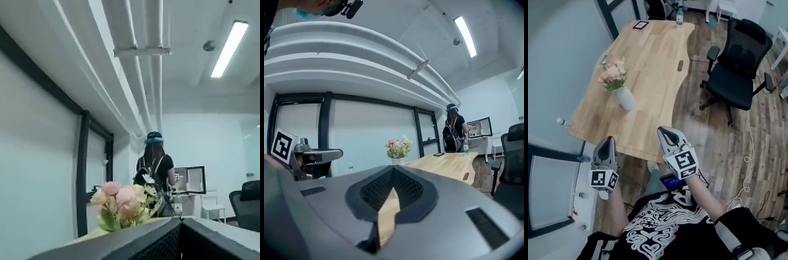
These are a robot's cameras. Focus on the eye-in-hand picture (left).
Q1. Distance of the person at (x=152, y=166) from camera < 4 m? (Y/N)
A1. Y

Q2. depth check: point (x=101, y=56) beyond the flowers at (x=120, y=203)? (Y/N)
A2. Y

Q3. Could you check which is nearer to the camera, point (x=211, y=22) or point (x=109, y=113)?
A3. point (x=109, y=113)

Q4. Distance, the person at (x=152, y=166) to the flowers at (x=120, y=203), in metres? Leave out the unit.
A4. 1.25

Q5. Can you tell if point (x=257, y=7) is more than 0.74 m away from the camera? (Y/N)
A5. Y

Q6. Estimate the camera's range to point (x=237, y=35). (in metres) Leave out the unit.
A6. 1.70

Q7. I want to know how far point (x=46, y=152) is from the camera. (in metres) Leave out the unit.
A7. 1.26

